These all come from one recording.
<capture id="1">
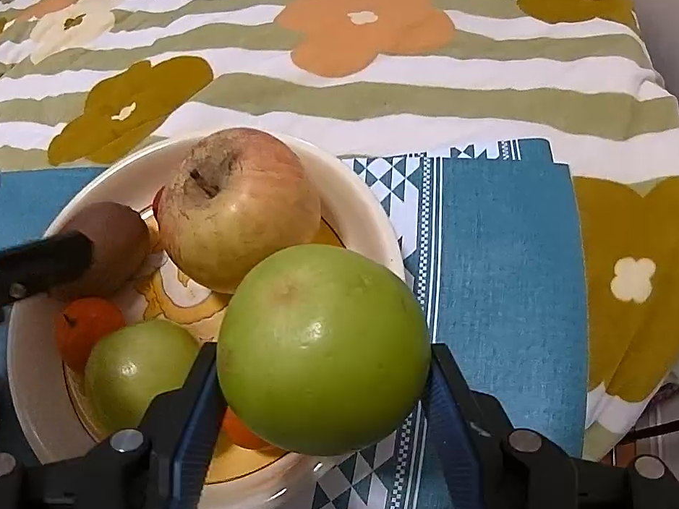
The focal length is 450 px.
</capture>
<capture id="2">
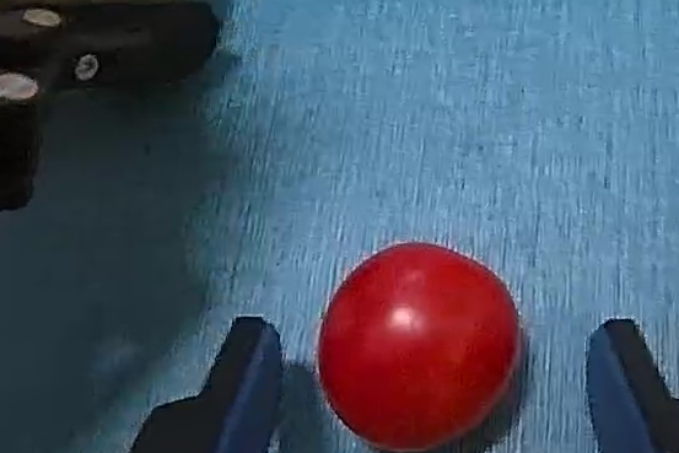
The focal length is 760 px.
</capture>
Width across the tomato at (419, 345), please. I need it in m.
Around 0.031 meters
